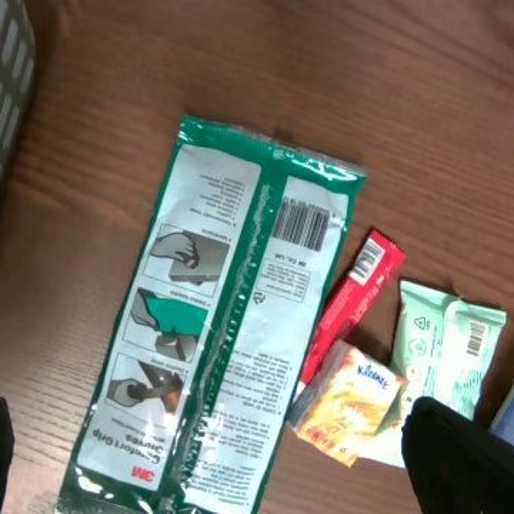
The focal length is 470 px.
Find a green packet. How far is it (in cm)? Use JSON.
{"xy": [232, 329], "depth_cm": 32.2}
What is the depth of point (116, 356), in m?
0.320
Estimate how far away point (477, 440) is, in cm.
7.2
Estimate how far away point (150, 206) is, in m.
0.339
